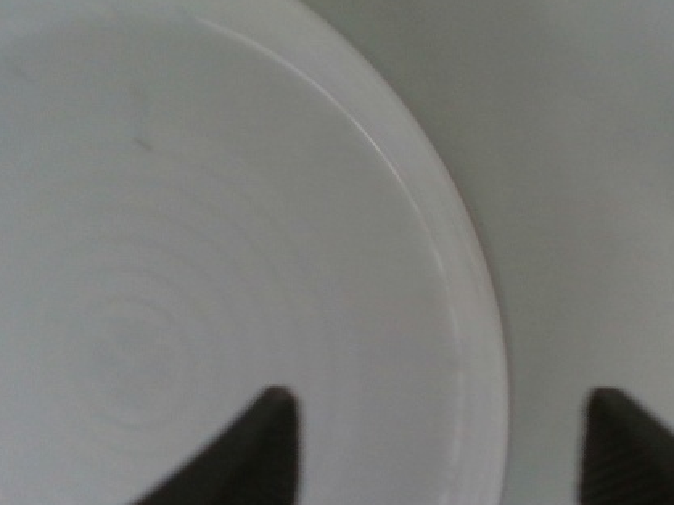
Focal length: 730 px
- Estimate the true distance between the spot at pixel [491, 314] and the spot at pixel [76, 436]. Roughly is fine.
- 11cm
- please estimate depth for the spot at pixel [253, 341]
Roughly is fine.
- 18cm
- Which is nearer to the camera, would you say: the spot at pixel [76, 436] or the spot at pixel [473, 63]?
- The spot at pixel [473, 63]
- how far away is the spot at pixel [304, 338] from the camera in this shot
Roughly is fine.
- 18cm
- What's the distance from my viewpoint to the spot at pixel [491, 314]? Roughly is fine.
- 17cm
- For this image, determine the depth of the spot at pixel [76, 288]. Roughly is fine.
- 19cm
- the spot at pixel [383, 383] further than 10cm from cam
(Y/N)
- Y
